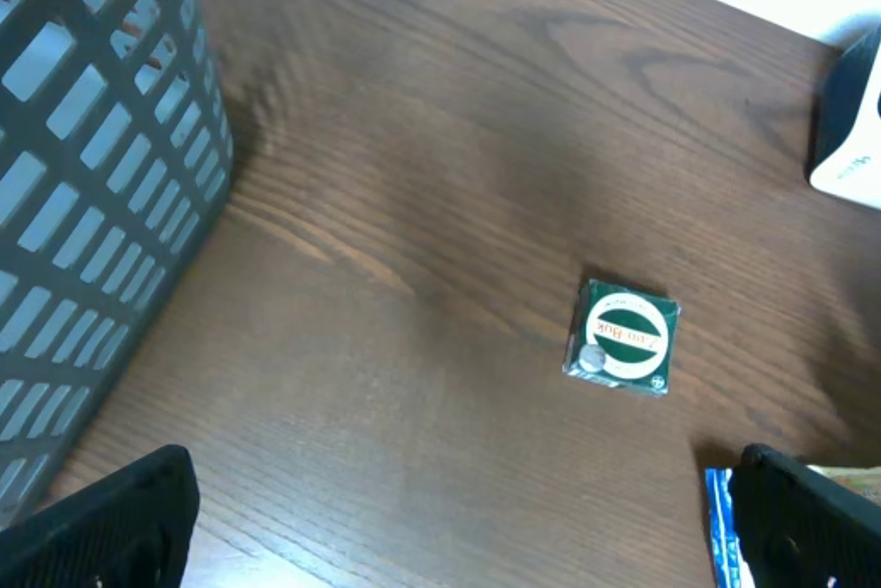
- Measure how far the green packet is from the gripper's fingertips. (Unit: mm)
- 284 mm
